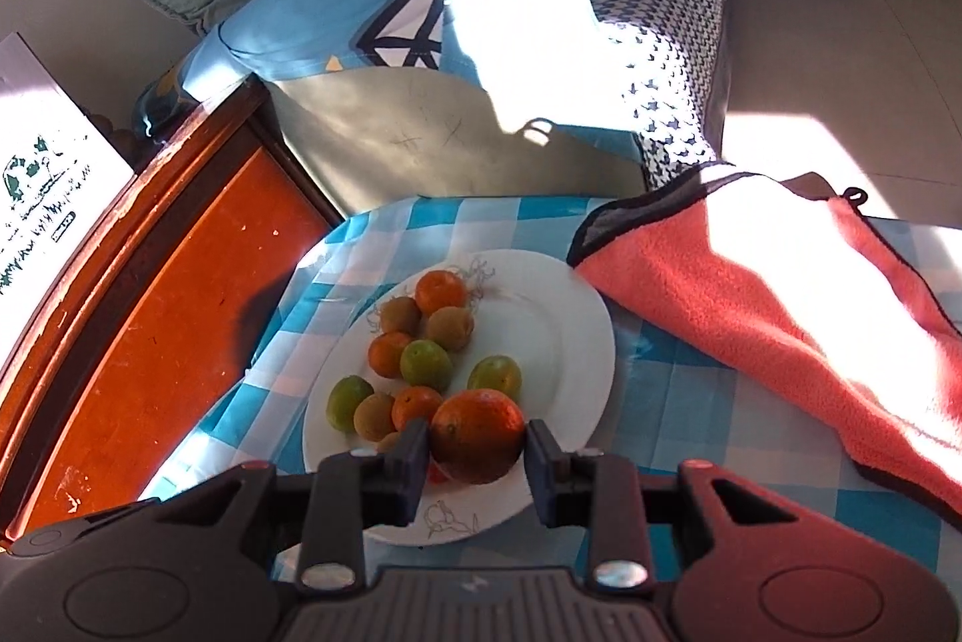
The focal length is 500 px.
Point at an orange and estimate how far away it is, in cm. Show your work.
Pixel: (441, 289)
Opposite edges: (414, 296), (464, 284)
Apparent span = sqrt((464 - 414)**2 + (296 - 284)**2) = 51 px
Actual span ~ 3.4 cm
Distance = focal length * actual span / apparent span = 500 * 3.4 / 51 = 33.3 cm
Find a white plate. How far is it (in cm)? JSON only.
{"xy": [537, 313], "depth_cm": 29.8}
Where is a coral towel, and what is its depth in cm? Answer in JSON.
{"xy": [785, 285], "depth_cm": 20.4}
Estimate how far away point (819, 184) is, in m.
0.623
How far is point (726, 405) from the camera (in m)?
0.213
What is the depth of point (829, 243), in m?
0.191
